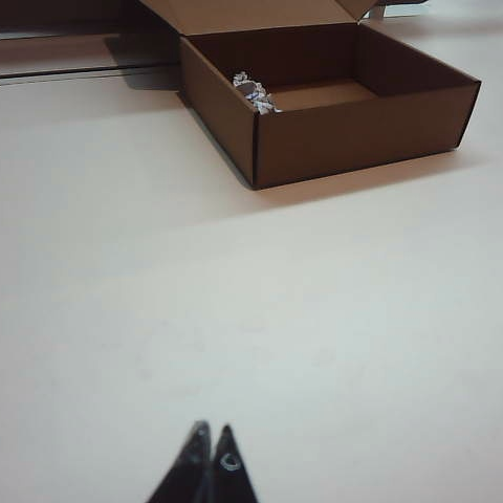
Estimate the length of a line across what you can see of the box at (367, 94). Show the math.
Real span ≈ 26.8 cm
Endpoints: (187, 94), (477, 94)
Span in the image = 477 - 187 = 290 px
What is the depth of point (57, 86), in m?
0.510
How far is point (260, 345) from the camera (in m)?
0.257
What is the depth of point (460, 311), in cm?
28.0
